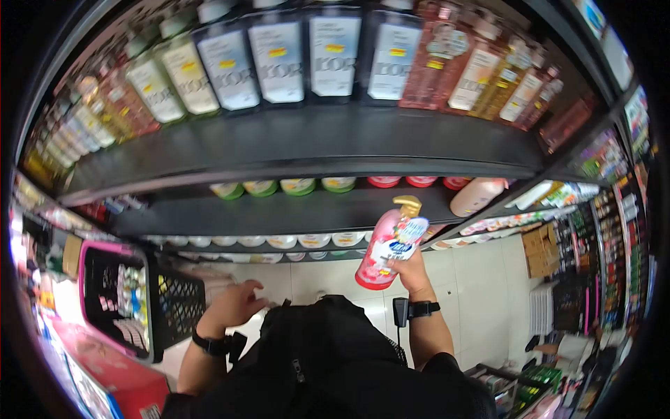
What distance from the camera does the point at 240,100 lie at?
0.28 metres

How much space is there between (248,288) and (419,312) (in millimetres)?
361

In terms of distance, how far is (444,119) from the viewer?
0.34 metres

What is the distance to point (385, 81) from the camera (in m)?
0.28

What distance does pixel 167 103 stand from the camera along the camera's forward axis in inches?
9.61

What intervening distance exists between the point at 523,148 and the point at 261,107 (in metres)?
0.57

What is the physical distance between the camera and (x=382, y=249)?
42.5cm

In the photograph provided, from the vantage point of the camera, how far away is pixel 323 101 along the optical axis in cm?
31.5

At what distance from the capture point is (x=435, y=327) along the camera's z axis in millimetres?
372

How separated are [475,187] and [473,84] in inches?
12.23

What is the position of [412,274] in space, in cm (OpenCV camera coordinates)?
(16.4, 14.7, 42.3)

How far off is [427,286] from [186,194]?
72.5cm

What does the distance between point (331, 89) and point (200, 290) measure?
91.8 centimetres

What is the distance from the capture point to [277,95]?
0.28 m

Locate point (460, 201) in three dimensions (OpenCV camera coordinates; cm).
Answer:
(37.0, -1.3, 56.6)

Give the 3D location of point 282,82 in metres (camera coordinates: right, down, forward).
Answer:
(-0.076, -0.174, 0.263)

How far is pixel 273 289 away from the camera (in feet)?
3.97
